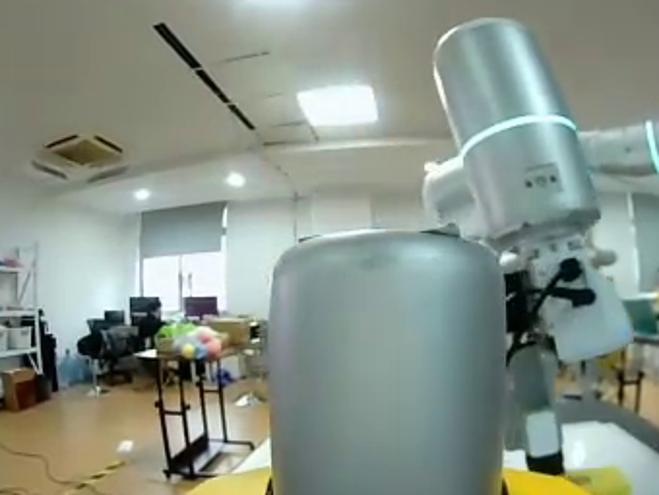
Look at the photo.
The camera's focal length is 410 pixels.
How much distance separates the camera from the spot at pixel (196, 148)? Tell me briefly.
Its depth is about 4.14 m.
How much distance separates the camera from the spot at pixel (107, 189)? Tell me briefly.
Its depth is about 4.63 m.
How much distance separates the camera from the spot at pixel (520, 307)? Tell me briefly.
Its depth is about 0.25 m.
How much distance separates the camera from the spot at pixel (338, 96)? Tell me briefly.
Its depth is about 3.20 m.
